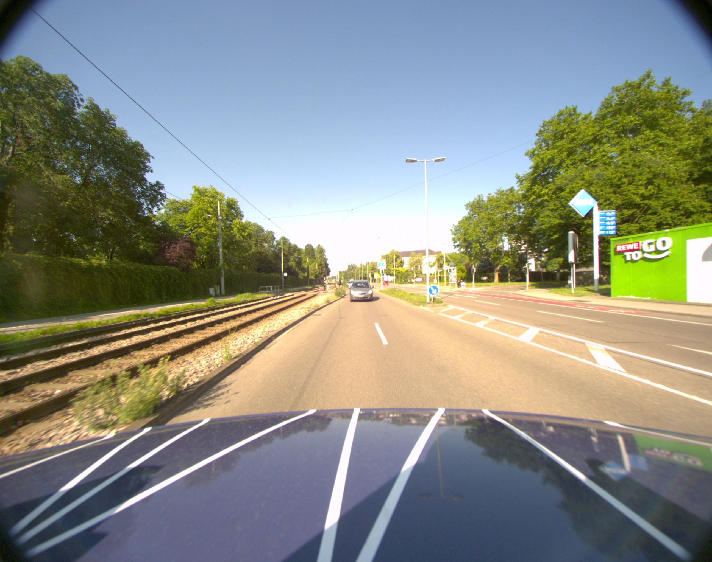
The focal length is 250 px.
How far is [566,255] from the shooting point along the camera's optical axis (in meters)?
27.8

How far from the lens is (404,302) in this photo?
682 inches

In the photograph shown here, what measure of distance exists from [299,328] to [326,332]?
1510 millimetres

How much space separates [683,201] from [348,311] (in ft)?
89.0

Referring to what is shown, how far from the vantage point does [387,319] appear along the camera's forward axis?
10399mm

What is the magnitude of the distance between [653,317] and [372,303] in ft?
42.9

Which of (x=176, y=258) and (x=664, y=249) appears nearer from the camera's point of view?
(x=664, y=249)

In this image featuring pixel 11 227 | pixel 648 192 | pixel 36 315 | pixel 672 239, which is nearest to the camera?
pixel 36 315

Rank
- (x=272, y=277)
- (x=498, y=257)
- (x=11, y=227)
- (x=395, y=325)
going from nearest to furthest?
1. (x=395, y=325)
2. (x=11, y=227)
3. (x=272, y=277)
4. (x=498, y=257)

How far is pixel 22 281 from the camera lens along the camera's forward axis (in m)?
10.9

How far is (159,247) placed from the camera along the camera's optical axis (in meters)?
22.5

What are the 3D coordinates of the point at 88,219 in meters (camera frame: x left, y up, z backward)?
(19.32, 4.63, -17.98)

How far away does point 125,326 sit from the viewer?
1014 cm

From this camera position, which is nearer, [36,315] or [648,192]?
[36,315]

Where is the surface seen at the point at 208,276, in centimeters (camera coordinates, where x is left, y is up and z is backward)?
(1512, 71, -2543)

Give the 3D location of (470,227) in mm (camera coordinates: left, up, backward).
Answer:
(-23575, 11767, -52312)

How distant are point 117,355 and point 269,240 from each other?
49303 mm

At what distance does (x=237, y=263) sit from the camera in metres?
38.4

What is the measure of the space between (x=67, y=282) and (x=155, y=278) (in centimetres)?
577

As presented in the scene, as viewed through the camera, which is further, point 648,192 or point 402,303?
point 648,192

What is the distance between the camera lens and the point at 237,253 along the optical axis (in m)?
33.6

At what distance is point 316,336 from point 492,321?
637 centimetres

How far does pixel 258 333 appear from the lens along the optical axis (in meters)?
8.24
